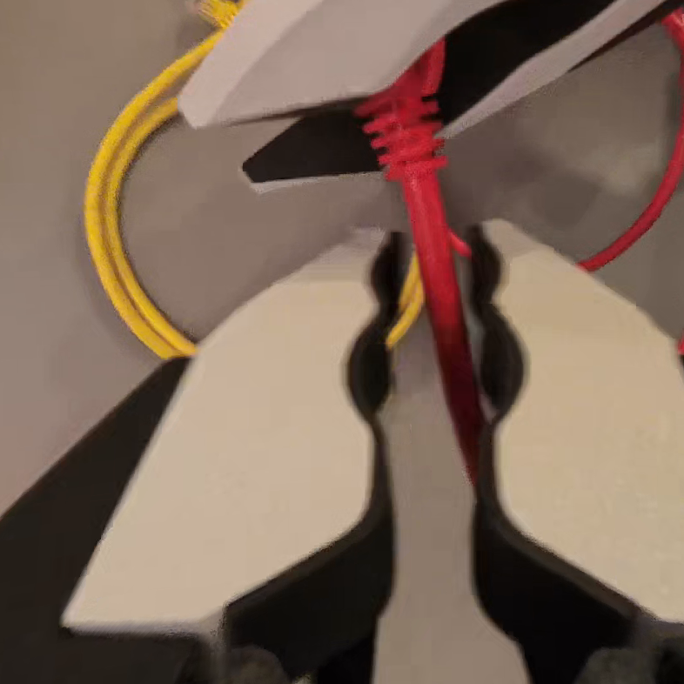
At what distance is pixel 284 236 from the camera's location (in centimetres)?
32.7

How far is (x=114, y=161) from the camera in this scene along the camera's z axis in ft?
1.00

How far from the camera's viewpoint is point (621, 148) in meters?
0.35

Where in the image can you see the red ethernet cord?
[439,315]

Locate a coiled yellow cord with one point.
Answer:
(117, 179)

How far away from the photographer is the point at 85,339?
317mm

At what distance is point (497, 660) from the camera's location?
36.2 centimetres

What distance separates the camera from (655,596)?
0.06 m
